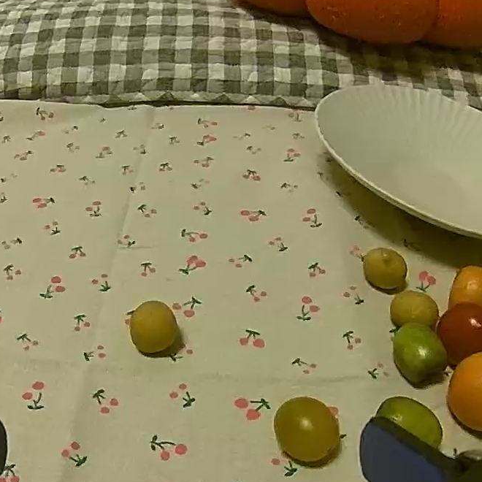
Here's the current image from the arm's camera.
The real width of the yellow-green fruit @ (152, 320) is roughly 2.5 cm.
In the depth comparison of the yellow-green fruit @ (152, 320) and the plate @ (436, 156), the closer one is the yellow-green fruit.
The distance separating the yellow-green fruit @ (152, 320) and the plate @ (436, 156) is roughly 29.6 cm.
